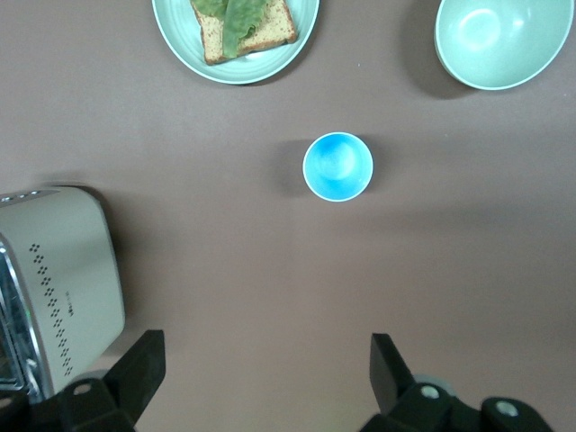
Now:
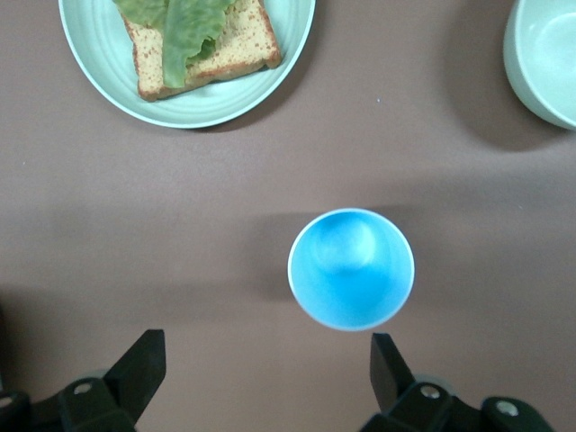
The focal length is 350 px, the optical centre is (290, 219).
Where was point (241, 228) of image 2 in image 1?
[269, 149]
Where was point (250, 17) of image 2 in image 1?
[277, 10]
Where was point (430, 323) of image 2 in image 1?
[388, 210]
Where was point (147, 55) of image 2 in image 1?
[210, 35]
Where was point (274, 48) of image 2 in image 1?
[292, 31]
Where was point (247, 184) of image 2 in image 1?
[274, 120]
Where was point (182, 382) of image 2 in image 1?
[231, 251]
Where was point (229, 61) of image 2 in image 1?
[264, 39]
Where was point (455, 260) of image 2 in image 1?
[405, 169]
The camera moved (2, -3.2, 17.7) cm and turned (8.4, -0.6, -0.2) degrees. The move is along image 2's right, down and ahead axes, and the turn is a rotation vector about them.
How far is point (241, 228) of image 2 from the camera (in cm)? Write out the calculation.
Match in image 1: (269, 149)
Lens distortion: small
Corrected for the turn = (269, 149) rotated by (-8.4, 0.6, 0.2) degrees = (273, 201)
Disparity in x = 273 − 241 = 32 px
Pixels from centre = 273 − 290 = -17 px
Depth = (focal length × move right − pixels from centre × move ahead) / disparity = (350 × 2 − (-17) × 17.7) / 32 = (700 − (-300.9)) / 32 = 1000.9 / 32 = 31.3 cm
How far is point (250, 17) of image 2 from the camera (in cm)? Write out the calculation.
Match in image 1: (277, 10)
Lens distortion: small
Corrected for the turn = (277, 10) rotated by (-8.4, 0.6, 0.2) degrees = (282, 74)
Disparity in y = 74 − 17 = 57 px
Pixels from centre = 74 − 219 = -145 px
Depth = (focal length × move down − pixels from centre × move ahead) / disparity = (350 × (-3.2) − (-145) × 17.7) / 57 = (-1120 − (-2566.5)) / 57 = 1446.5 / 57 = 25.4 cm
